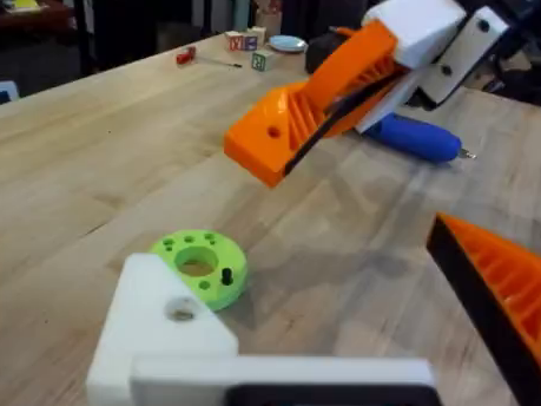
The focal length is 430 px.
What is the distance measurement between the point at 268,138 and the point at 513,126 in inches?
25.73

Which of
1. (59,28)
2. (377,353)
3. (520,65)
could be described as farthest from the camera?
(59,28)

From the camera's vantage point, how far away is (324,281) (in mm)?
402

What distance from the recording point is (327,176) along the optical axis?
1.814 feet

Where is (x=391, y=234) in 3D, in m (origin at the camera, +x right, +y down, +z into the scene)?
(0.130, 0.034, 0.474)

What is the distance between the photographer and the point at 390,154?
2.038 feet

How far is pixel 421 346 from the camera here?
0.360 m

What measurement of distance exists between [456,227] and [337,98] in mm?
126

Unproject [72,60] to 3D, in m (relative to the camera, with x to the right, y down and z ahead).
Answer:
(-1.462, -1.049, 3.066)

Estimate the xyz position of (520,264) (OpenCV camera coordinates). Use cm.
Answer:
(7.6, 1.9, 13.8)

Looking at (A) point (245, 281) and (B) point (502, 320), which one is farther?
(A) point (245, 281)

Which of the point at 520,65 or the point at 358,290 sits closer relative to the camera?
the point at 358,290

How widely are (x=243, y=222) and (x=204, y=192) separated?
0.065m

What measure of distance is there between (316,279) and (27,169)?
35.4 centimetres

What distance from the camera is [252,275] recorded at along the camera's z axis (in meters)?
0.396

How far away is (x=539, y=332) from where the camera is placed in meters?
0.120

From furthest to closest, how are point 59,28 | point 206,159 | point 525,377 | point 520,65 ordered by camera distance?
point 59,28 → point 520,65 → point 206,159 → point 525,377

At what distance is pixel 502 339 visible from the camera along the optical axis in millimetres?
131

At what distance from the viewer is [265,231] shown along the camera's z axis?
0.448 metres

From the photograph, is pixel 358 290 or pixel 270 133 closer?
pixel 270 133

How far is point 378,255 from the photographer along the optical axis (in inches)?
17.41

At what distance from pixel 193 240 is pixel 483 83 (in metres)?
1.391

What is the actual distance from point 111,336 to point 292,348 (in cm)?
25.6
